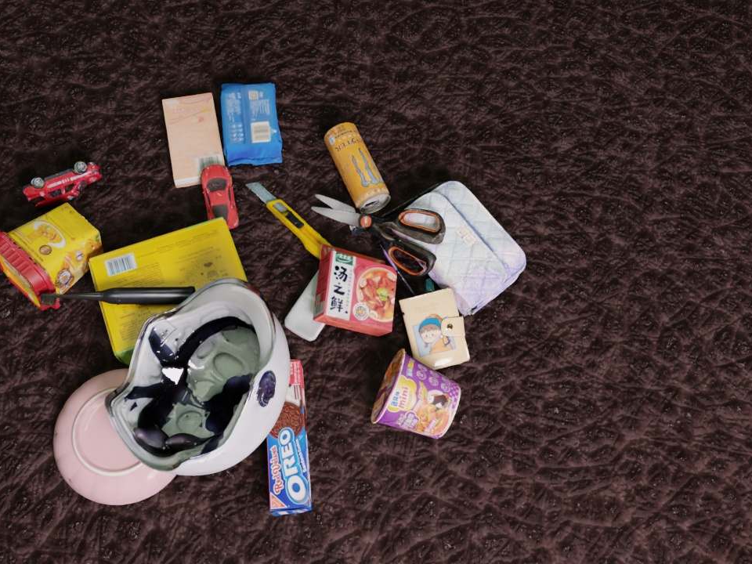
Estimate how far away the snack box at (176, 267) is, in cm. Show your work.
Opposite edges: (101, 312), (243, 267)
True span parallel to the image plane ≈ 22.0 cm
Apparent span = sqrt((243 - 101)^2 + (312 - 267)^2) = 149 px
Focal length ≈ 720 px
Depth = focal length * true span / apparent span = 720 * 22.0 / 149 = 106.3 cm
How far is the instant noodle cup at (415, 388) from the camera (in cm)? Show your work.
Opposite edges: (381, 382), (456, 413)
True span parallel to the image plane ≈ 11.4 cm
Apparent span = sqrt((456 - 381)^2 + (413 - 382)^2) = 81 px
Depth = focal length * true span / apparent span = 720 * 11.4 / 81 = 101.3 cm
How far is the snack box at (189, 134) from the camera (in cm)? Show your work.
Opposite edges: (185, 95), (198, 184)
True span parallel to the image plane ≈ 14.8 cm
Apparent span = sqrt((198 - 185)^2 + (184 - 95)^2) = 90 px
Depth = focal length * true span / apparent span = 720 * 14.8 / 90 = 118.4 cm
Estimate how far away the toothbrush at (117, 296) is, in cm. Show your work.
Opposite edges: (39, 297), (189, 295)
True span parallel to the image plane ≈ 21.0 cm
Apparent span = sqrt((189 - 39)^2 + (297 - 295)^2) = 150 px
Depth = focal length * true span / apparent span = 720 * 21.0 / 150 = 100.8 cm
